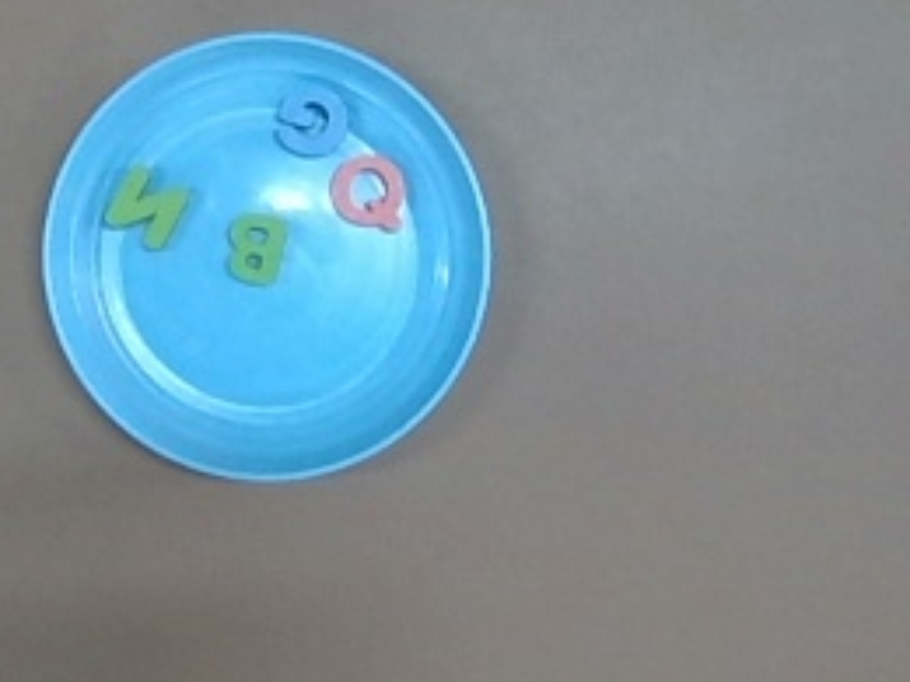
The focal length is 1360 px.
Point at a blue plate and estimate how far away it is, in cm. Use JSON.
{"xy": [264, 236], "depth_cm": 61.9}
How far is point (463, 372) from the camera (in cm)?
62.6
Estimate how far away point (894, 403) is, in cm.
62.7
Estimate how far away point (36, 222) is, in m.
0.623
